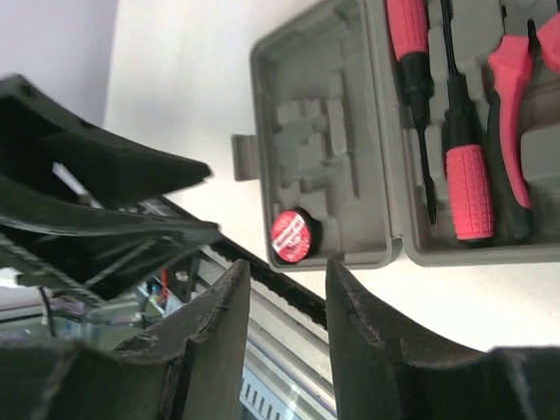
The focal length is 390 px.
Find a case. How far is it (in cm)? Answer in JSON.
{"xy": [333, 150], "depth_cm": 29.4}
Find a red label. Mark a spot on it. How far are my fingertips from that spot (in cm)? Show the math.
Where the fingertips would meet: at (286, 266), depth ≈ 14.9 cm
Red label: at (291, 234), depth ≈ 31.7 cm
Ahead = object depth - fingertip depth = 31.7 - 14.9 = 16.8 cm
Right of the fingertips ≈ 0.2 cm
Down from the fingertips ≈ -0.7 cm
Straight-line distance = sqrt(ahead^2 + right^2 + down^2) = sqrt(16.8^2 + 0.2^2 + (-0.7)^2) = 16.8 cm
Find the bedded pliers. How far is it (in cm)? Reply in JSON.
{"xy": [535, 23], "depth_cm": 20.1}
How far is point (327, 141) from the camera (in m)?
0.30
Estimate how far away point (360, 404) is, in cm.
7.3
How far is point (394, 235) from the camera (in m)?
0.25
